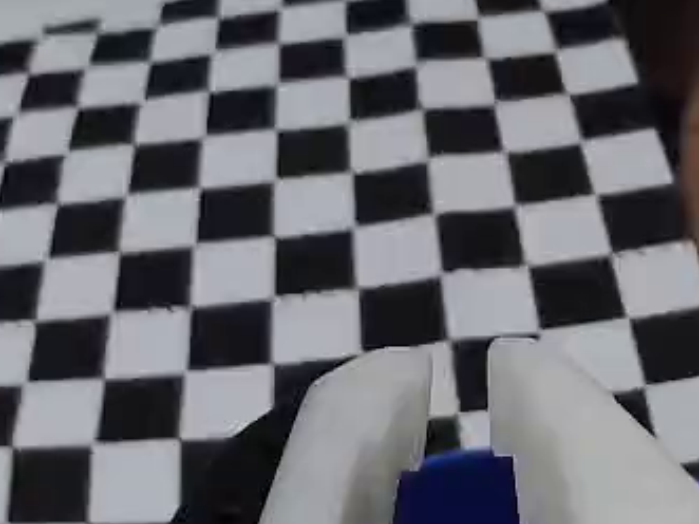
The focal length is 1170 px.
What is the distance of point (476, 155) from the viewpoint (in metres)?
0.303

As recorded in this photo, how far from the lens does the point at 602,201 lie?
28.6cm

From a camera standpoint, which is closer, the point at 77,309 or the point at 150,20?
the point at 77,309

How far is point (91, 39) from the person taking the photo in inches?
14.27

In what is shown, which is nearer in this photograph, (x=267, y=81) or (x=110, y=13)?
(x=267, y=81)

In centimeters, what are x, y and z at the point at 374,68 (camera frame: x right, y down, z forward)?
(0.7, -5.6, 33.4)

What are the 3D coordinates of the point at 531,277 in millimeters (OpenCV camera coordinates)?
(43, 4, 272)

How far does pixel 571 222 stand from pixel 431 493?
0.347ft

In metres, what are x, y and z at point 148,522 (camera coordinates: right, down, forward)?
(-0.043, 0.056, 0.239)

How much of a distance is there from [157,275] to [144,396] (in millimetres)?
38

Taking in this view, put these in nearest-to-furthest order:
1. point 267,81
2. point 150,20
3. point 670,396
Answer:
point 670,396 < point 267,81 < point 150,20

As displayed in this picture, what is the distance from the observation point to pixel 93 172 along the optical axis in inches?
12.49

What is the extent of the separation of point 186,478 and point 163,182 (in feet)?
0.315

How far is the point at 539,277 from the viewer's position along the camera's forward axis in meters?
0.272

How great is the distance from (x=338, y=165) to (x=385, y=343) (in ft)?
0.202

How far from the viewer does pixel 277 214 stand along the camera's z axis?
0.297 metres

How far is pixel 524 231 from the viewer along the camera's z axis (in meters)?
0.282

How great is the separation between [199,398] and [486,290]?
7.1cm

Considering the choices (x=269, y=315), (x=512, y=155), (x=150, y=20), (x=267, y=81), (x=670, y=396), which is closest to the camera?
(x=670, y=396)

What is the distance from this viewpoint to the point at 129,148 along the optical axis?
0.322 meters

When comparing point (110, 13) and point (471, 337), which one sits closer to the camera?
point (471, 337)

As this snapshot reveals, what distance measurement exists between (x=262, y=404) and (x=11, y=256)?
88 millimetres

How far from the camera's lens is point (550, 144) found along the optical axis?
303mm
